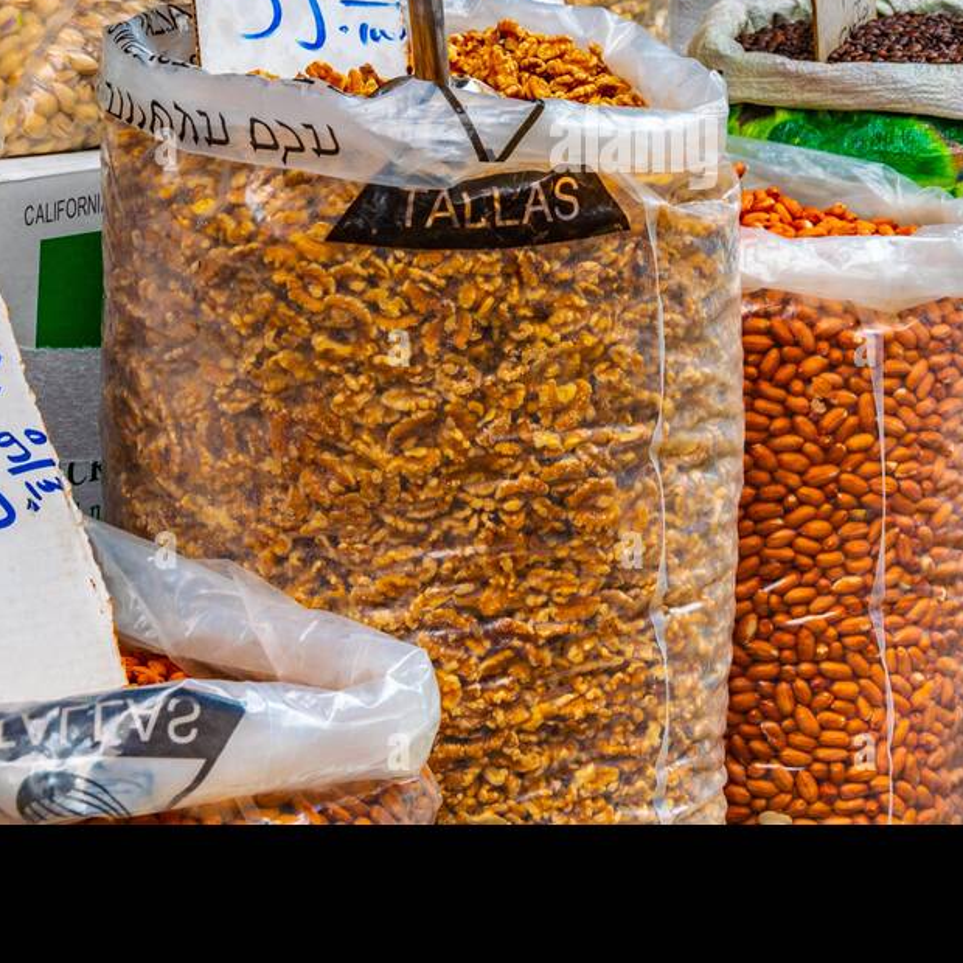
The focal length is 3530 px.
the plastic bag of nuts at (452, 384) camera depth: 216 cm
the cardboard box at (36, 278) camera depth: 248 cm
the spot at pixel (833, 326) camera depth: 242 cm
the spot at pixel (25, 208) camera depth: 247 cm
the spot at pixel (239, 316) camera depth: 217 cm
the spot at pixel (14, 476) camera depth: 215 cm
